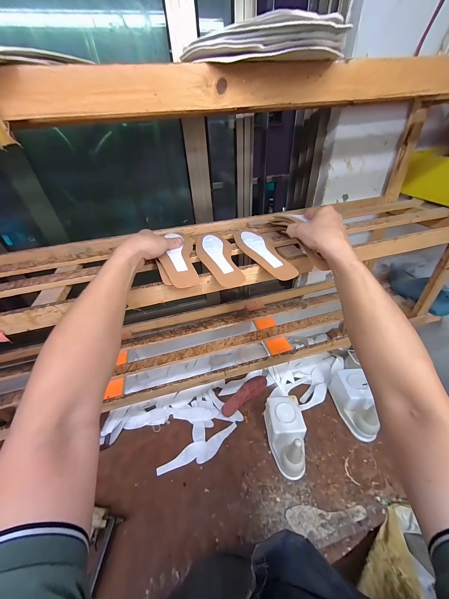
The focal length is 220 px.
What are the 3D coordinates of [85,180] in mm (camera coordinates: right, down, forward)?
(-378, -324, 591)

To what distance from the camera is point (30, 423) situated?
0.631 ft

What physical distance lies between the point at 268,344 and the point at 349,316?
1.093 ft

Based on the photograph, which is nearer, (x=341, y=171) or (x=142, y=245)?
(x=142, y=245)

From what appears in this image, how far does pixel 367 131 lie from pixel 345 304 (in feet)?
1.843

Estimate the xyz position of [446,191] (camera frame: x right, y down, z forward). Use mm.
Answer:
(575, -279, 560)

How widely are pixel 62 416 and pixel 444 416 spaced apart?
40.2cm

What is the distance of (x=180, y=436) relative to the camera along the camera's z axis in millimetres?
755

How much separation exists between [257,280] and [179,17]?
1.740 feet

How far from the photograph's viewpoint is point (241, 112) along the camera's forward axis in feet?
1.882

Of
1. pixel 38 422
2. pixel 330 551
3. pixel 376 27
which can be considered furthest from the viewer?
pixel 330 551

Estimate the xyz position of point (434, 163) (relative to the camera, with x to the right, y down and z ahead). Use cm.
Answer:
(56.5, -36.7, 58.3)

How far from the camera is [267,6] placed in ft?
1.663

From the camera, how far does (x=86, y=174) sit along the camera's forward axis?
1.927ft

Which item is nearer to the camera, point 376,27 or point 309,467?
point 376,27

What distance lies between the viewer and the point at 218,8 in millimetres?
511

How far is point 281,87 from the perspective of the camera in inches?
10.42

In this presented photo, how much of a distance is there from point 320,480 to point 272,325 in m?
0.470

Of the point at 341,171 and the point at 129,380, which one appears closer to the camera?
the point at 341,171

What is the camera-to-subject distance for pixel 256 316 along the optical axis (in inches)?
28.56

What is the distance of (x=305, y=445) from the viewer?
0.707 metres

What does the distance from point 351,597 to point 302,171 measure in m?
0.866

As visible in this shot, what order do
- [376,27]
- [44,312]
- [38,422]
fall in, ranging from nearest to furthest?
[38,422]
[44,312]
[376,27]
